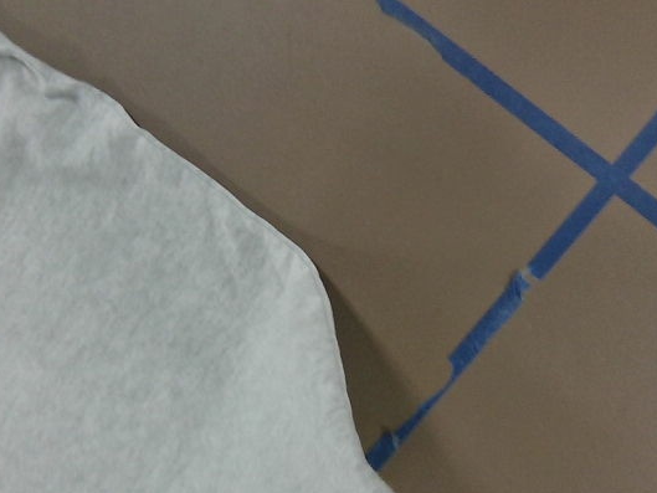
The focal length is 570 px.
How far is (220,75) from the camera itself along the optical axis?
0.32 m

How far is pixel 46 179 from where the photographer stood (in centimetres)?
33.6

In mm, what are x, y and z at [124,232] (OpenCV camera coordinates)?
(-114, -8, 325)

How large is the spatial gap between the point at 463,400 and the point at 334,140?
5.88 inches

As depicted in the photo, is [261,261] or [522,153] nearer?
[522,153]

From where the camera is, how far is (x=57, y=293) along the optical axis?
332mm

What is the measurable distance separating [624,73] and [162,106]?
0.788 feet

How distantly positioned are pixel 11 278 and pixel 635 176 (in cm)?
34.2

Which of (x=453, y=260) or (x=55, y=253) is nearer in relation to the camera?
(x=453, y=260)

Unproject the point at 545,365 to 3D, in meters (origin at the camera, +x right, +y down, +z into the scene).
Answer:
(0.107, 0.059, 0.280)

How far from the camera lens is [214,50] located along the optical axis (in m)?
0.32

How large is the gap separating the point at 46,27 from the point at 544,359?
33.1cm

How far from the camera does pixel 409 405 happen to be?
0.29 meters

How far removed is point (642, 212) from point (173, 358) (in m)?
0.25

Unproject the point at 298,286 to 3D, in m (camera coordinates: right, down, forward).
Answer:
(-0.015, 0.021, 0.299)

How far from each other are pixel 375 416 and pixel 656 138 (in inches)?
7.64

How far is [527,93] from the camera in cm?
28.3

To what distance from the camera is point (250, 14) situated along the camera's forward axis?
1.029 ft

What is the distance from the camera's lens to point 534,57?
0.28m

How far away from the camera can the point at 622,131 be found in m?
0.27
